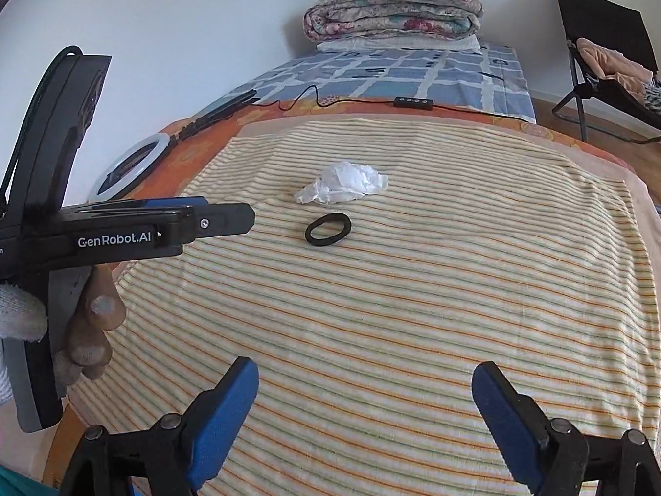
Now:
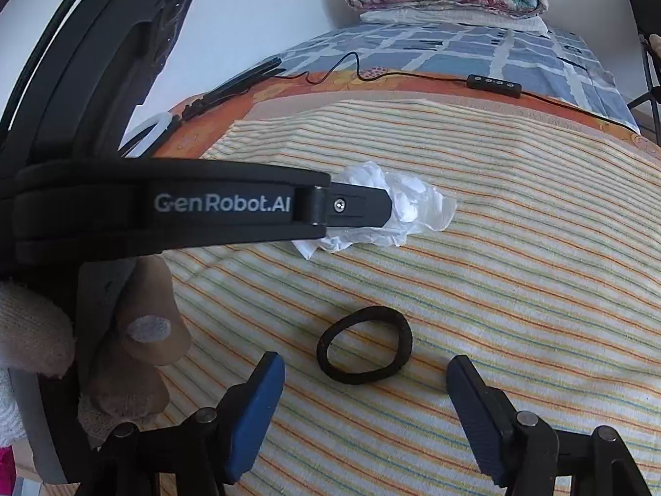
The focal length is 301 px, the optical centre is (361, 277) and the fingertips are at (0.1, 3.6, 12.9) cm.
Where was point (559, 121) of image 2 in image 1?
[453, 121]
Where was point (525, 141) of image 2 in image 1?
[420, 136]
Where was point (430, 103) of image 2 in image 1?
[364, 120]
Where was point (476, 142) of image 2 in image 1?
[389, 140]
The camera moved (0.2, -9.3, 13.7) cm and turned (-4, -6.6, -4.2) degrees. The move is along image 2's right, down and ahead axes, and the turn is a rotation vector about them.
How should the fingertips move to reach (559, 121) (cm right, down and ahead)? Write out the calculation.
Same point in image 1: (453, 121)
Lens distortion: too large to triangulate
Depth ≈ 20.4 cm
Right of the camera ≈ 18.1 cm
Down from the camera ≈ -14.3 cm
From the fingertips = (right, down, depth) − fingertips = (18.1, -14.3, 20.4) − (0.1, 3.6, 12.9) = (18.0, -17.9, 7.5) cm
Between the fingers? no
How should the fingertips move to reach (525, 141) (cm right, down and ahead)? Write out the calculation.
Same point in image 1: (420, 136)
Lens distortion: too large to triangulate
Depth ≈ 19.0 cm
Right of the camera ≈ 12.6 cm
Down from the camera ≈ -10.5 cm
From the fingertips = (right, down, depth) − fingertips = (12.6, -10.5, 19.0) − (0.1, 3.6, 12.9) = (12.5, -14.1, 6.1) cm
Between the fingers? no
